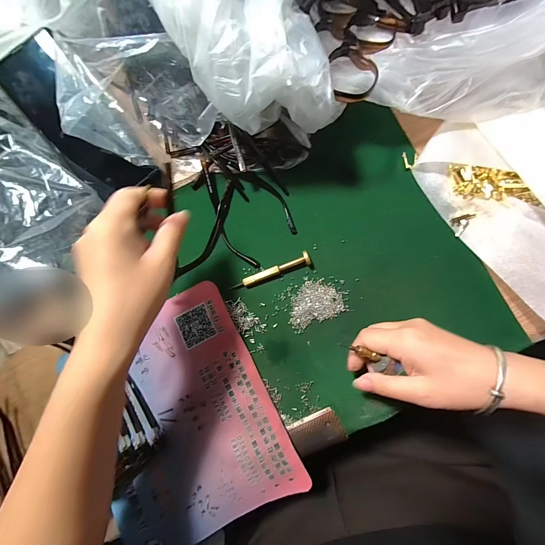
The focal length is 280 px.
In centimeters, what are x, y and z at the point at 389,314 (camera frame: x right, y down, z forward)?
(11.9, 4.3, 28.8)

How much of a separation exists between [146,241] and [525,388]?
287mm

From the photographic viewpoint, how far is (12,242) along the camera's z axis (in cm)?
23.1

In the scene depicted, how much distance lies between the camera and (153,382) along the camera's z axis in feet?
0.99

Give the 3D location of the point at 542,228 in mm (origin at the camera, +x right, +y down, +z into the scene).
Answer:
(256, -41, 266)

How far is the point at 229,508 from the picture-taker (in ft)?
0.94

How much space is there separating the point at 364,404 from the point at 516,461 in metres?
1.30

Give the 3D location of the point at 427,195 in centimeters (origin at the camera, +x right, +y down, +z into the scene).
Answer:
(16.3, -8.0, 29.4)

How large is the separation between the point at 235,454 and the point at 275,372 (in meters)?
0.09

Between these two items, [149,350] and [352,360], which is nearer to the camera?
[352,360]

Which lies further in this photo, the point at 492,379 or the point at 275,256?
the point at 275,256

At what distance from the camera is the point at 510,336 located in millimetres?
272

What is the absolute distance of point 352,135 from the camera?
1.011ft

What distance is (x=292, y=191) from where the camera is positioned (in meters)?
0.31

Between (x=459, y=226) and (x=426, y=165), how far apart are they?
2.86 inches

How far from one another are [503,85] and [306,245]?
0.23 metres

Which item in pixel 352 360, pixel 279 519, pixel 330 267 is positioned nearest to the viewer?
pixel 352 360

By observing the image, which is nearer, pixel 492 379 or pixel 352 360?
pixel 492 379

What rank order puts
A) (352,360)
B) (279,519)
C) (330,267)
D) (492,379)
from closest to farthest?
(492,379) → (352,360) → (330,267) → (279,519)

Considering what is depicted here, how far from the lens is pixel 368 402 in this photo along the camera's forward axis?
28.1 centimetres

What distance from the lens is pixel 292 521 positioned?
1.080 feet

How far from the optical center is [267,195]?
0.32 m

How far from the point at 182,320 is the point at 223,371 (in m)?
0.07
